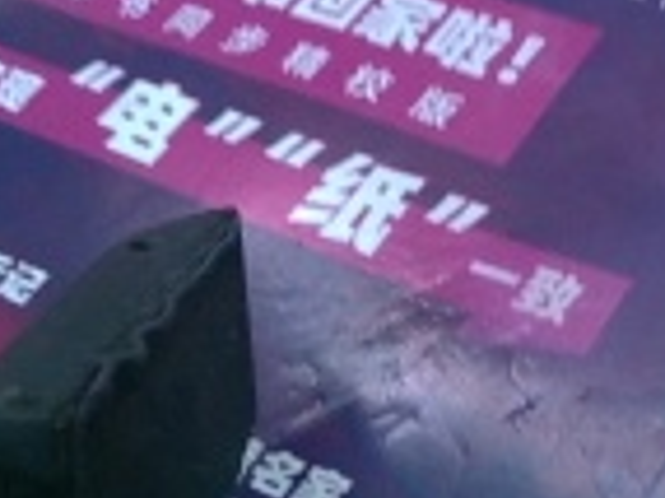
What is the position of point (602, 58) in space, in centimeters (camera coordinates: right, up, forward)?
(3.4, 2.4, 12.1)

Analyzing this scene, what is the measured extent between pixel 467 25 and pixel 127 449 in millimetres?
77

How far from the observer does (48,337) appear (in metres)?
0.07

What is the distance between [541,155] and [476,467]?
38 millimetres

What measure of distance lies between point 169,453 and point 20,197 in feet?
0.21

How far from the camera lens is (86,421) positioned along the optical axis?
0.220 ft

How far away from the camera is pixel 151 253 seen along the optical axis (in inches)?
3.37

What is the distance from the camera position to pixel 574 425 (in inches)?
3.94

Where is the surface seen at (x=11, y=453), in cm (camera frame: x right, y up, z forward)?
(-1.9, -1.2, 6.6)

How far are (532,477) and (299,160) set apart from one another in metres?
0.05

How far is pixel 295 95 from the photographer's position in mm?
131

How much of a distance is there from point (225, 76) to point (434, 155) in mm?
31

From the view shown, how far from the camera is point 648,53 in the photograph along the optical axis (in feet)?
0.39

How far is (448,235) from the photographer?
0.12m

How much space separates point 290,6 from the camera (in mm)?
138

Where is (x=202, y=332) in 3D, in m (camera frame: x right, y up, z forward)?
(-0.009, -0.006, 0.082)

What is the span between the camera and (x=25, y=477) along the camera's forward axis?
6.6 centimetres
